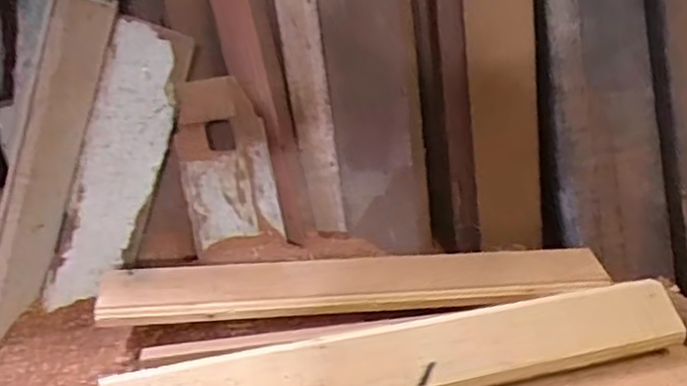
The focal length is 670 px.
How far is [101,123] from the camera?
91.2 cm

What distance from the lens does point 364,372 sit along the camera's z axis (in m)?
0.730

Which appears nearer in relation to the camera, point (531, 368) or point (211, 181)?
point (531, 368)

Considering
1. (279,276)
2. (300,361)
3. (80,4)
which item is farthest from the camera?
(279,276)

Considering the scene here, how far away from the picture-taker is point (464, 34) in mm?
1052

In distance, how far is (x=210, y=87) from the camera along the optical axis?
0.950 m

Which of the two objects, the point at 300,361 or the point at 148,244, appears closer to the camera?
the point at 300,361

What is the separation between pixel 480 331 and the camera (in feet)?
2.566

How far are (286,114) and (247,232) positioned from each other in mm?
185

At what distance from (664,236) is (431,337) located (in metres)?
0.504

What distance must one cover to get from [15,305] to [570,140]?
0.820 metres

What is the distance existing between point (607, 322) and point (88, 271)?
0.693 metres

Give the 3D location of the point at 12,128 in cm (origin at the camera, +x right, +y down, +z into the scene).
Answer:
(-46.1, -9.0, 93.8)

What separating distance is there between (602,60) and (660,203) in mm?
239

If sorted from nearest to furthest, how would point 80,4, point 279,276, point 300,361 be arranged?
point 300,361, point 80,4, point 279,276

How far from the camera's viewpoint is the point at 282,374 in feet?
2.335

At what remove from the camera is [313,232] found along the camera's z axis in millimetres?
1042

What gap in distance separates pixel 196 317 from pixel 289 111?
1.102 feet

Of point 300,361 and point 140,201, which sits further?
point 140,201

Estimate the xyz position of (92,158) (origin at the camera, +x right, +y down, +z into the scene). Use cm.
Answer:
(-33.9, -4.6, 91.0)

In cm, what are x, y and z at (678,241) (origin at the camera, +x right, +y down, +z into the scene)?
(53.2, 7.6, 106.8)

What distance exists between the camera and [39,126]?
0.841m

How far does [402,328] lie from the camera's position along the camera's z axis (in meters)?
0.765
